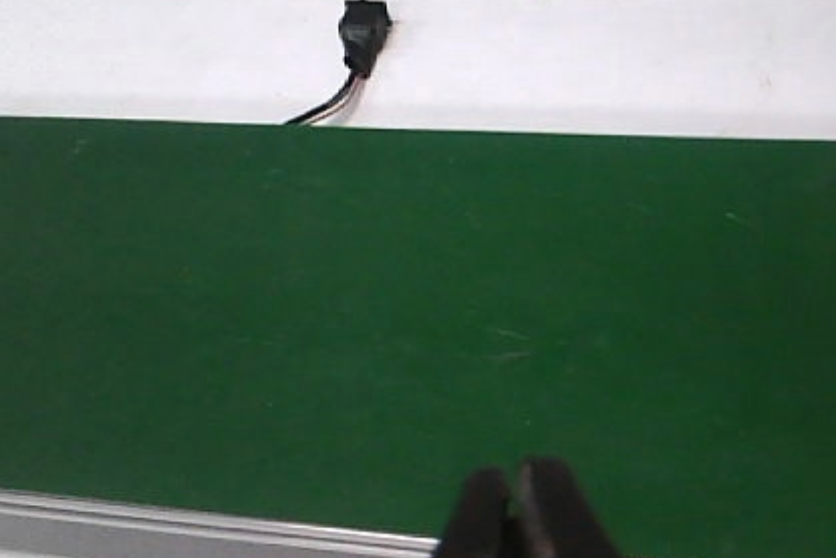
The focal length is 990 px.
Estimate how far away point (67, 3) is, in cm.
53.9
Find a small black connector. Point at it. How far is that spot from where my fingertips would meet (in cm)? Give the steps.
Where the fingertips would meet: at (533, 545), depth ≈ 11.7 cm
Small black connector: at (363, 25), depth ≈ 47.7 cm
Ahead = object depth - fingertip depth = 47.7 - 11.7 = 36.0 cm
Right of the fingertips ≈ -7.2 cm
Down from the fingertips ≈ -15.1 cm
Distance = √(ahead² + right² + down²) = √(36.0² + (-7.2)² + (-15.1)²) = 39.7 cm
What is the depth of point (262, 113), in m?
0.47
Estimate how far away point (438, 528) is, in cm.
28.0
